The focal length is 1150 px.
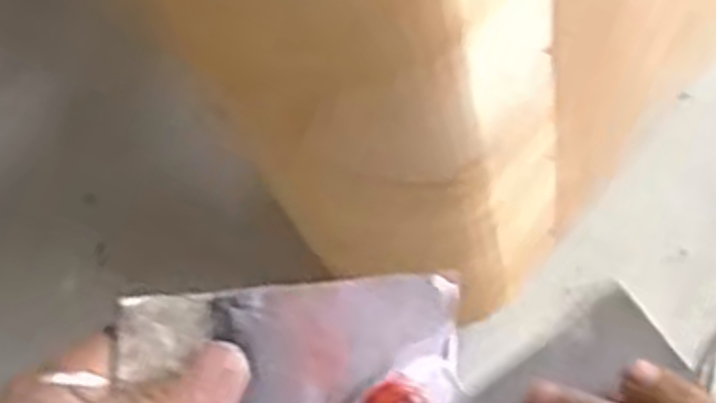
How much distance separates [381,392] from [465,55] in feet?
1.85

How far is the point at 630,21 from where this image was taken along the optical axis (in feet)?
3.71

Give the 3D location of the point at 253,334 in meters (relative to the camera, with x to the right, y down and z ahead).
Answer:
(-0.030, 0.039, 0.345)

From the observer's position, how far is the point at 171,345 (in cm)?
34.0

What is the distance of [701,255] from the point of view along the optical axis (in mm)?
1364

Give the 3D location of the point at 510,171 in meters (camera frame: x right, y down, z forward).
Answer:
(0.148, -0.029, 1.110)

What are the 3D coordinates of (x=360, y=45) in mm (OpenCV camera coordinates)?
(3, -113, 853)

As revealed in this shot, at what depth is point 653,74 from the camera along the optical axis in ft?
4.35

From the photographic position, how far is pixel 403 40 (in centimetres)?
82.8

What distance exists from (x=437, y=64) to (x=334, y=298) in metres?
0.53

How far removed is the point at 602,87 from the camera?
1.21 meters

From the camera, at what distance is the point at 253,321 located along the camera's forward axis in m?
0.34

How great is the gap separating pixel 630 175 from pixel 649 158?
0.03 m

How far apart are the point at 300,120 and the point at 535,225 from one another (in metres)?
0.46

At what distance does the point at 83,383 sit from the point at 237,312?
0.05 m

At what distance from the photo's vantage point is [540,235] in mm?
1369

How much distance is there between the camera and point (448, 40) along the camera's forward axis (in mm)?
836
